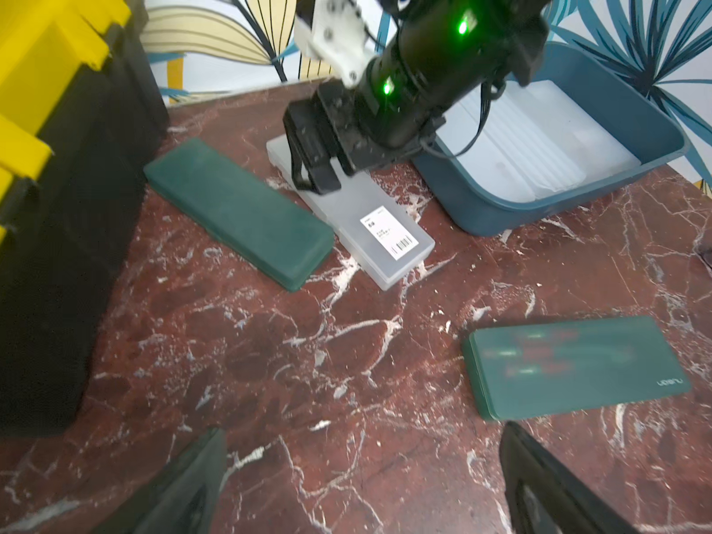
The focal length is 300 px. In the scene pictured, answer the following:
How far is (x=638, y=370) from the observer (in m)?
0.266

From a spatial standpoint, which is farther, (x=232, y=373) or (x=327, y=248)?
(x=327, y=248)

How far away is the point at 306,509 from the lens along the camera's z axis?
213mm

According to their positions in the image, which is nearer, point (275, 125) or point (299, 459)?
point (299, 459)

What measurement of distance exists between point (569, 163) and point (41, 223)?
48.0cm

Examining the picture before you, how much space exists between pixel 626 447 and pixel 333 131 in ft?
1.155

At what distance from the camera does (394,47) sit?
187 mm

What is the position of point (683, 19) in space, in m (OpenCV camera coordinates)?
(0.505, -0.358, 0.448)

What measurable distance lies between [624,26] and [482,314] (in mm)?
589

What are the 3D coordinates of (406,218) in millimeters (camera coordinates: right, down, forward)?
(54, -49, 321)

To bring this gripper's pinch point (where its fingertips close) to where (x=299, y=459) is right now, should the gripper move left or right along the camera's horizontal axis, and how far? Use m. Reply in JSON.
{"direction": "left", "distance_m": 0.044}

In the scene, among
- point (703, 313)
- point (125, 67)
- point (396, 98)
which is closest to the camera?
point (396, 98)

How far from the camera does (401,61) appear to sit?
185 mm

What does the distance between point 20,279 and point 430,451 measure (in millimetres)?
289

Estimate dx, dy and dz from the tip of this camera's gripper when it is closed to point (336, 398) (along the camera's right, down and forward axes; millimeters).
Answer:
(-18, 53, 154)

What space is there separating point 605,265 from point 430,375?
0.267 m

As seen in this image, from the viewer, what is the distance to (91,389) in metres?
0.232

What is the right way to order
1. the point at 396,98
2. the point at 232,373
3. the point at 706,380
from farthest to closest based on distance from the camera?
the point at 706,380
the point at 232,373
the point at 396,98

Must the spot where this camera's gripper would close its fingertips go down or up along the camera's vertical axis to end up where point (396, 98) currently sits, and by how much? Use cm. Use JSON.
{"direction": "up", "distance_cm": 15.4}

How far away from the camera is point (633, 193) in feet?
1.397

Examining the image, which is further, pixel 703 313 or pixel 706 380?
pixel 703 313

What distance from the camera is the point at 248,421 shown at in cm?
23.4

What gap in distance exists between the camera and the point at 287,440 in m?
0.231

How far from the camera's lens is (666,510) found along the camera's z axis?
0.783ft

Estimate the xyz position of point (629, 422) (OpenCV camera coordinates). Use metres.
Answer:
(0.250, 0.133, 0.268)

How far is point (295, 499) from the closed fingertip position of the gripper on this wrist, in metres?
0.166

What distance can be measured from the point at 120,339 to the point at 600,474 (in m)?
0.411
